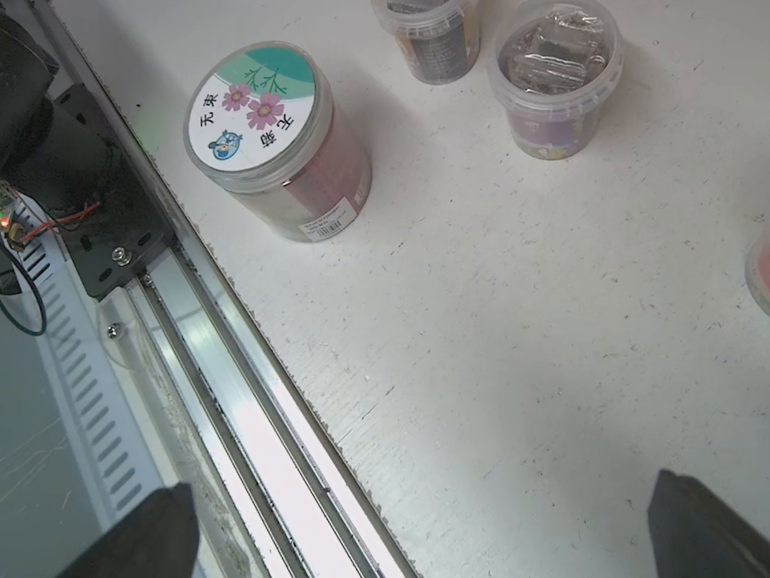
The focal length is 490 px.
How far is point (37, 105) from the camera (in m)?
0.290
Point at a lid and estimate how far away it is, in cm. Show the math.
Position in the image: (258, 111)
Opposite edges: (204, 171), (312, 62)
Span in pixels = sqrt((312 - 204)**2 + (171 - 62)**2) = 153 px
Actual span ~ 7.7 cm
Distance from the camera = focal length * actual span / span in pixels = 490 * 7.7 / 153 = 24.7 cm
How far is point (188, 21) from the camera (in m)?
0.425
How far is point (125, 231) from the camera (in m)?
0.336
